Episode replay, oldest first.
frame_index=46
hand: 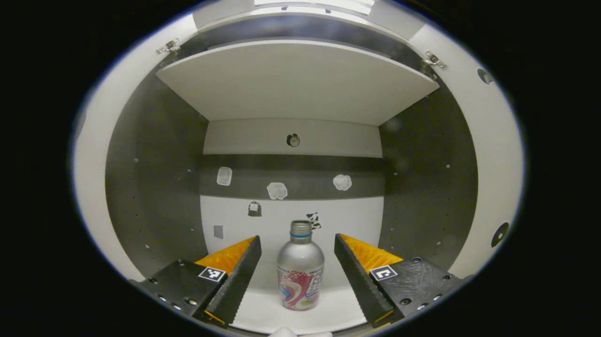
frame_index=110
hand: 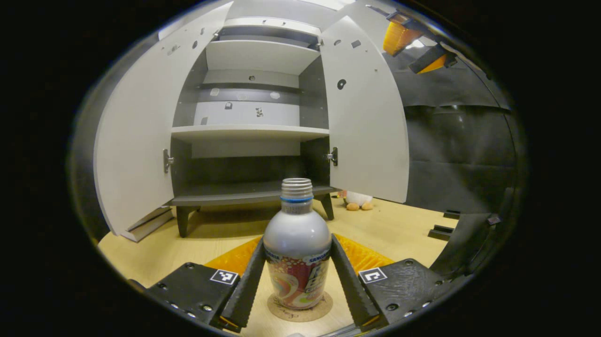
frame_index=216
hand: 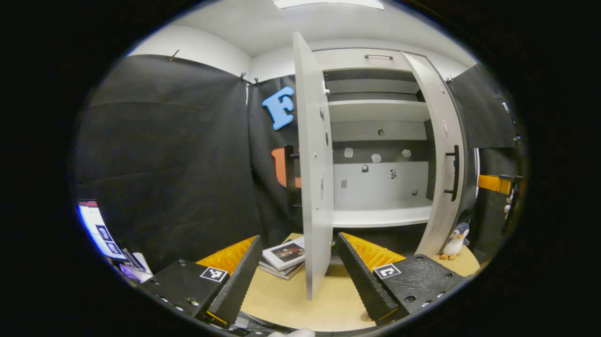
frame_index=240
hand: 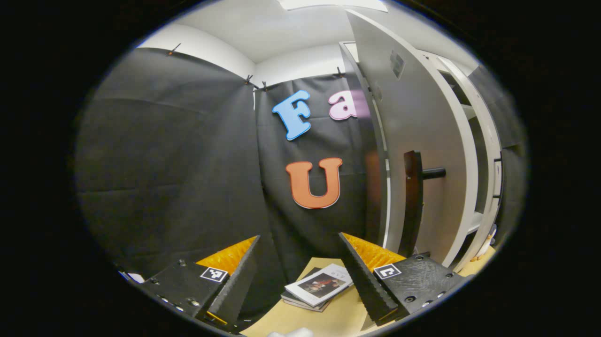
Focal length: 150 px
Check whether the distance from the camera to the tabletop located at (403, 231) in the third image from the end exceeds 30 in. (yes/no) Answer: No.
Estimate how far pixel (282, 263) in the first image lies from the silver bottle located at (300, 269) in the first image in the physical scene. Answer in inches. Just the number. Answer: 0.9
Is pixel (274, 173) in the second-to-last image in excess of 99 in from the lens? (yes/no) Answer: No.
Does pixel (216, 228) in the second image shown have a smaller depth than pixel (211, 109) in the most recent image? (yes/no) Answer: Yes.
